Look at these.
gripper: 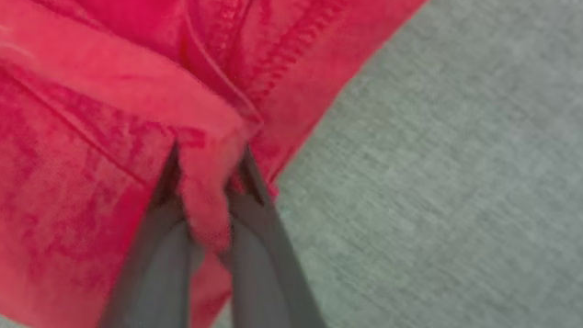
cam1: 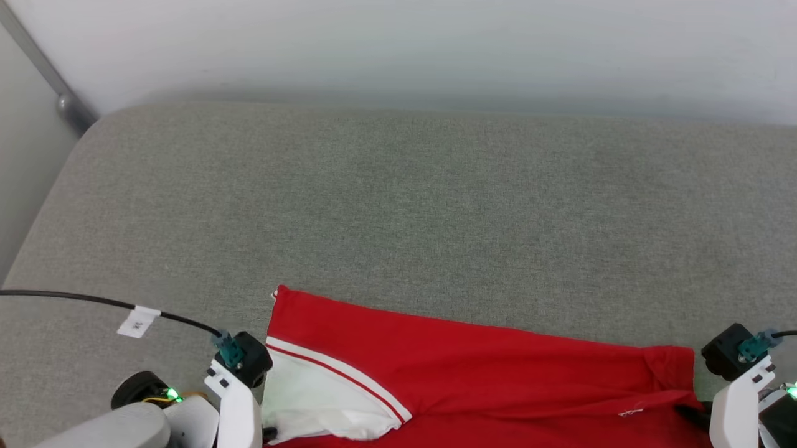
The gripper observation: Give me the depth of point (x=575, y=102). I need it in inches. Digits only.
4.9
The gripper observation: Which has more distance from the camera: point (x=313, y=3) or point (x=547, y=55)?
point (x=547, y=55)
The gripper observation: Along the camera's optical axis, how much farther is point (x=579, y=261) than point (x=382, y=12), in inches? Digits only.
1.2
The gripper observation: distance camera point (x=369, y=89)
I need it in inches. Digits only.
4.6
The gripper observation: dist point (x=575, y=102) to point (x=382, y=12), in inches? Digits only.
2.2
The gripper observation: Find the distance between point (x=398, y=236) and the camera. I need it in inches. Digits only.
5.0
